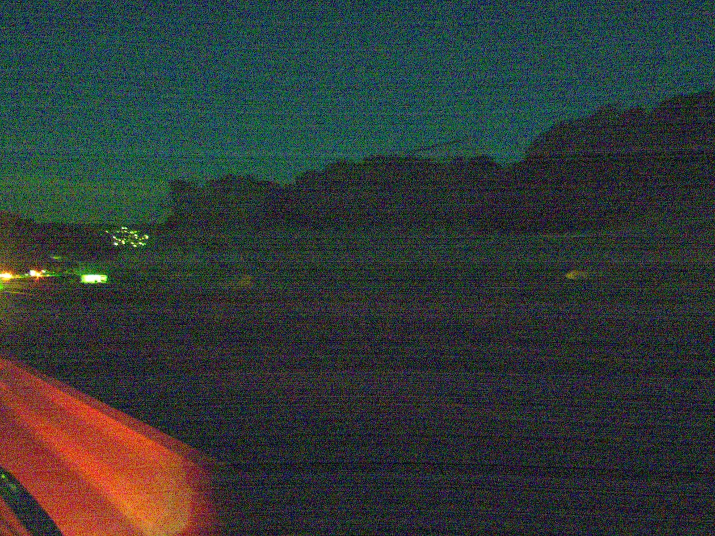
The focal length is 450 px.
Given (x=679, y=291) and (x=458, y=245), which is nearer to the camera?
(x=679, y=291)

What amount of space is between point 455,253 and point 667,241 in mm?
30085

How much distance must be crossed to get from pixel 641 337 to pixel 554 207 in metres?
74.8

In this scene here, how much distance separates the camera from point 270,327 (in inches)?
481

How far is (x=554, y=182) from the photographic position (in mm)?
76443

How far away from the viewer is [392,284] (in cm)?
7739

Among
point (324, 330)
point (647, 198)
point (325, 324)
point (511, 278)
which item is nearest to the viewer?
point (324, 330)

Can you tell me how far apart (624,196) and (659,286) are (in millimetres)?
32794

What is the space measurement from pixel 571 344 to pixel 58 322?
1475cm

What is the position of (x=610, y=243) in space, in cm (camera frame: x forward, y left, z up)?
(6370, -3658, 342)

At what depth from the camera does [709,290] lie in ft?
160

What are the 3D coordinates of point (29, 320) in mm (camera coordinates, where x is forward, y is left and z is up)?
(15461, 11217, -1725)

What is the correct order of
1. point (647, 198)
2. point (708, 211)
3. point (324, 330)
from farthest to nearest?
point (647, 198), point (708, 211), point (324, 330)

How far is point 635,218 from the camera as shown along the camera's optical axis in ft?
237

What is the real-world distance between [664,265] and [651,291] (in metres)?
4.74

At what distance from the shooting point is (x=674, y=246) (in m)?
58.4

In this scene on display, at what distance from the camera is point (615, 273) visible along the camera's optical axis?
56.2 metres

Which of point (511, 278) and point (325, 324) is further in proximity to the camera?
point (511, 278)

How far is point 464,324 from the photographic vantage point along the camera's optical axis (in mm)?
10306

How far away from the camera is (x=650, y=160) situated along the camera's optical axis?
250 feet

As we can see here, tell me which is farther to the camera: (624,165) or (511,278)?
(624,165)

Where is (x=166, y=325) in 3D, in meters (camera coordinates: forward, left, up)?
(13.16, 5.57, -1.64)

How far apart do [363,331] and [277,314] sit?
447 cm
